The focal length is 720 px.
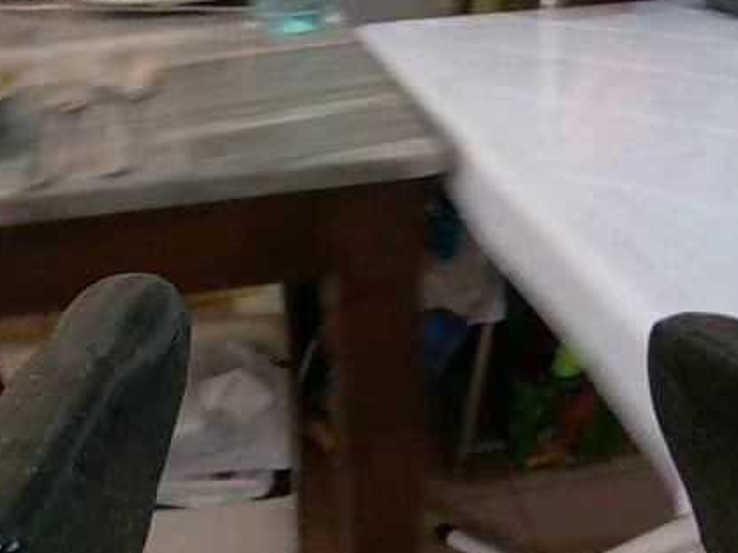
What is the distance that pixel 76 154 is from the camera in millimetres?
438

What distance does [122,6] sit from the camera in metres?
0.73

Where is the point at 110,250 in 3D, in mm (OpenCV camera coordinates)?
(-149, -15, 414)

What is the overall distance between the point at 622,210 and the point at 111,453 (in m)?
0.31

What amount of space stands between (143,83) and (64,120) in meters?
0.07

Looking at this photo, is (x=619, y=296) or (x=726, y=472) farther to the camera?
(x=619, y=296)

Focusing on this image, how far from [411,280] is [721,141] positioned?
0.20m

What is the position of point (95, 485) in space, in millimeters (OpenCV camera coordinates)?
(-26, 20, 68)

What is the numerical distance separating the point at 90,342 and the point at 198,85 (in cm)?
49.6

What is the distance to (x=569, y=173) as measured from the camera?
0.38 meters

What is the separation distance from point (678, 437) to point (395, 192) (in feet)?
1.10

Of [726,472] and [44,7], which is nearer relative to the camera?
[726,472]

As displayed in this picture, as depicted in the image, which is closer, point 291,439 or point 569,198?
point 569,198

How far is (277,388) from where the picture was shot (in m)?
0.92

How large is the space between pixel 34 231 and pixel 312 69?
0.26m

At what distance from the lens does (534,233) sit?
33.6 centimetres

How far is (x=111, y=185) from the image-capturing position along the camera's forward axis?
397 mm

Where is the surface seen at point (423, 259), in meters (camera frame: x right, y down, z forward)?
(0.035, -0.011, 0.464)

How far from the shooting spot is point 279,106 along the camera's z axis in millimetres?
494

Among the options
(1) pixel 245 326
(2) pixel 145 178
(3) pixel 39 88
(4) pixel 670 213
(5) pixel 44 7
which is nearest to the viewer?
(4) pixel 670 213

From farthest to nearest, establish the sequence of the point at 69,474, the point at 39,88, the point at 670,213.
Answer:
the point at 39,88, the point at 670,213, the point at 69,474

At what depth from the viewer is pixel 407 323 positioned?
1.635 ft

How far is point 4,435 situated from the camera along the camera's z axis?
6.5cm
